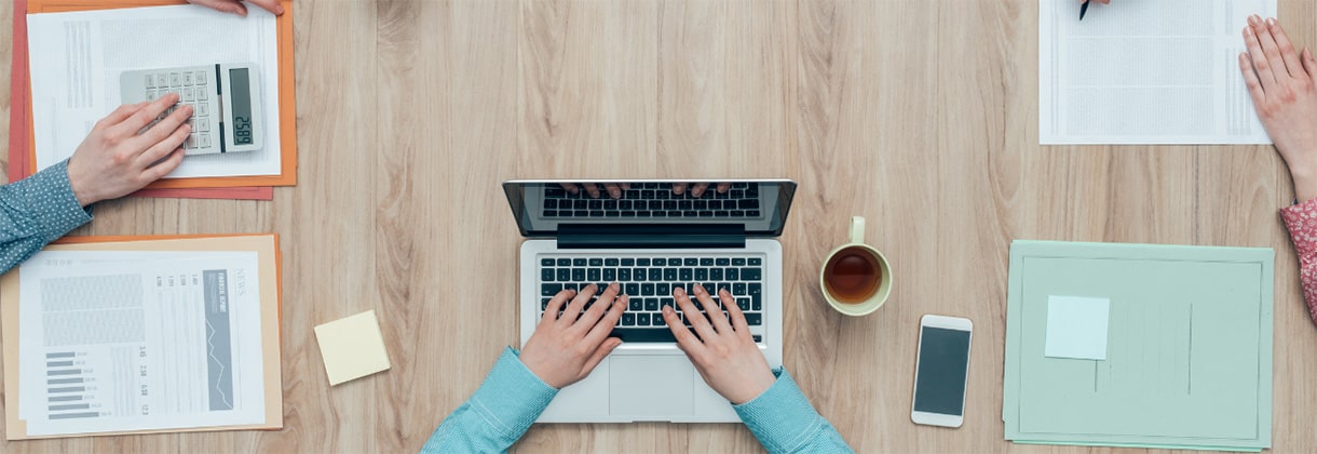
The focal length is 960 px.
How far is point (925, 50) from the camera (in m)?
1.199
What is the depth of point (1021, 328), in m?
1.195
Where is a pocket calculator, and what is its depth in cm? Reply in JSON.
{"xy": [208, 103], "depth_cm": 119.0}
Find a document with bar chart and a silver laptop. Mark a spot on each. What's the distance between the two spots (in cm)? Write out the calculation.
Document with bar chart: at (139, 341), depth ≈ 120.2 cm
Silver laptop: at (648, 275), depth ≈ 116.5 cm
Offset in the image plane ≈ 64.1 cm
Depth offset = 120.2 - 116.5 = 3.7 cm
Distance = sqrt(offset in the image plane^2 + depth offset^2) = sqrt(64.1^2 + 3.7^2) = 64.2 cm
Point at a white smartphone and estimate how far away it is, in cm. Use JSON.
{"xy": [940, 371], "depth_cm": 119.3}
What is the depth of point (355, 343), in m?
1.202
